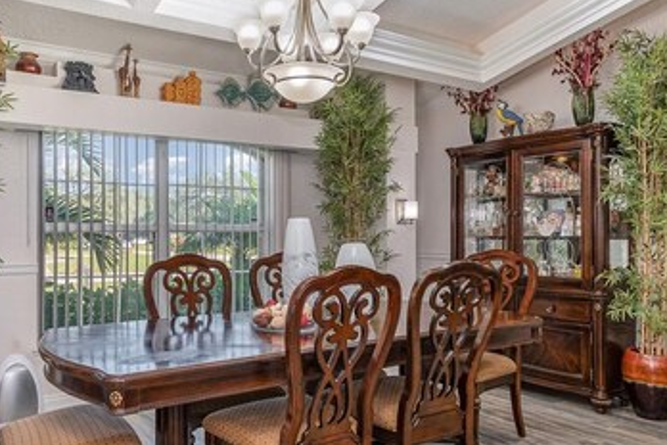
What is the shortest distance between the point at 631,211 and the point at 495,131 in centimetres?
155

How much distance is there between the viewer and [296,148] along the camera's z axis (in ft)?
15.5

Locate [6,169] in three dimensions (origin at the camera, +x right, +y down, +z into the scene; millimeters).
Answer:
(-2180, -352, 3649)

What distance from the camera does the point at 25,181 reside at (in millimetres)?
3735

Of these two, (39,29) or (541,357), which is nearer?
(39,29)

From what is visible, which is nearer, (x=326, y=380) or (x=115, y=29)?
(x=326, y=380)

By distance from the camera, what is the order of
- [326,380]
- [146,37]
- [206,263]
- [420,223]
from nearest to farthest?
[326,380], [206,263], [146,37], [420,223]

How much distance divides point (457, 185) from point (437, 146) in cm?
79

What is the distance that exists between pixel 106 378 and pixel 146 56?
9.89 feet

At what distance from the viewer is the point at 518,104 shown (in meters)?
5.37

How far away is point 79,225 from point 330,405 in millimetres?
2637

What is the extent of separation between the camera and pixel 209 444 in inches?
92.8

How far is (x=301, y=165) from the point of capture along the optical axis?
17.0 ft

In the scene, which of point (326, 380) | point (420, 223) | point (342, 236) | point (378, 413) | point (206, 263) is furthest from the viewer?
point (420, 223)

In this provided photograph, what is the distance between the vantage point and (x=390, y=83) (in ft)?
17.1

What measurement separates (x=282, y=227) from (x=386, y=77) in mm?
1582

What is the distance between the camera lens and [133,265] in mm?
4272

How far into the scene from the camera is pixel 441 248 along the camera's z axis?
19.4 feet

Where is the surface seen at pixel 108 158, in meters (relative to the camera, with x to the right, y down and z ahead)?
(-1.66, -0.47, 4.12)

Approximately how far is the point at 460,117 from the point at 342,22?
121 inches

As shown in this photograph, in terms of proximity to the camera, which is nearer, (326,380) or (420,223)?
(326,380)

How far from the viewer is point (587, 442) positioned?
3.68m

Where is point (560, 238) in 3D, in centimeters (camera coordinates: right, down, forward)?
(167, 12, 466)
